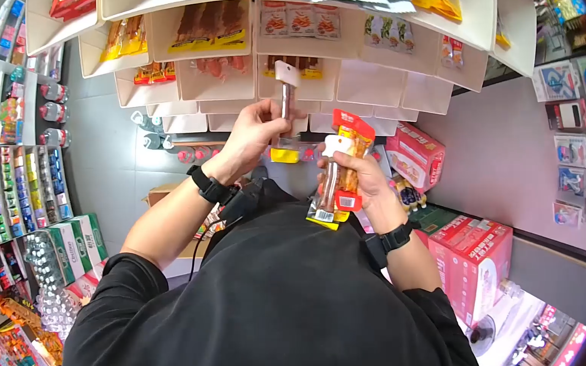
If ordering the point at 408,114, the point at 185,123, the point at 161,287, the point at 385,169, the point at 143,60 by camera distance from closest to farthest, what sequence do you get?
the point at 161,287 < the point at 143,60 < the point at 408,114 < the point at 185,123 < the point at 385,169

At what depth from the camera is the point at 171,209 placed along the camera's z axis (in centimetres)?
31.2

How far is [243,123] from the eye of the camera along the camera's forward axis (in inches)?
13.34

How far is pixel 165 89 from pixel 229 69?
0.211 metres

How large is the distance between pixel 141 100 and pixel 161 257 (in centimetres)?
51.0

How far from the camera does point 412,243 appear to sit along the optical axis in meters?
0.384

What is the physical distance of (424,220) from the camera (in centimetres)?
112.5

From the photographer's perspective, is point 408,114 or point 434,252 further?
point 434,252

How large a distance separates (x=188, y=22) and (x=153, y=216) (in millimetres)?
453

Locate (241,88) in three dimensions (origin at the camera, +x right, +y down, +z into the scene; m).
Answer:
(-0.149, -0.282, 0.643)

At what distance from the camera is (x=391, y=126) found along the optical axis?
100.6 centimetres

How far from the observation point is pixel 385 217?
400mm

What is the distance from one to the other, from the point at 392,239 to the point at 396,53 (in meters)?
0.454

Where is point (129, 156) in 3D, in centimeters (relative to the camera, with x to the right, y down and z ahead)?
(-105.9, -16.6, 123.7)

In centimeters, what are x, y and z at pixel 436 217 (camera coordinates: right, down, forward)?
(78.4, 19.1, 108.0)

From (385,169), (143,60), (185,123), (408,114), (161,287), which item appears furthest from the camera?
(385,169)

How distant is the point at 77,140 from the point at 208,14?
1612 millimetres

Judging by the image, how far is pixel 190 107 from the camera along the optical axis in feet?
2.500

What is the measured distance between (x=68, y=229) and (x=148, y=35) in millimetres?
1382

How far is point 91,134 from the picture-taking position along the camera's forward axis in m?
1.194

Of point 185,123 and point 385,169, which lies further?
point 385,169

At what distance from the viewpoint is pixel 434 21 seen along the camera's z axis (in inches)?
11.38

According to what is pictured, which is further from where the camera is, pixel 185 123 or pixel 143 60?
pixel 185 123
